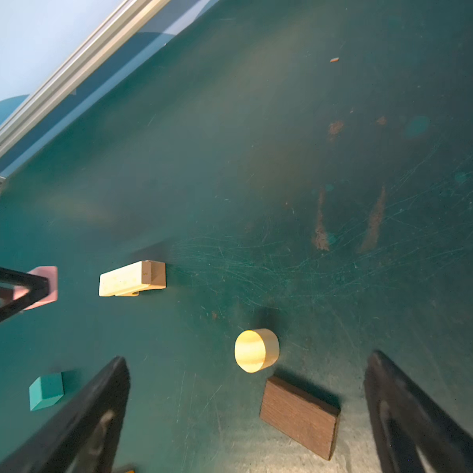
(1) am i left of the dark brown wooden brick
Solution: yes
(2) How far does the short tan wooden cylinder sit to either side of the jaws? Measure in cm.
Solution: right 1.6
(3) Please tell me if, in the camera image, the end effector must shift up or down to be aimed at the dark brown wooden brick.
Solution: down
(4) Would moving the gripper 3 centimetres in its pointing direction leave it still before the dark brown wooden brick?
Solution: yes
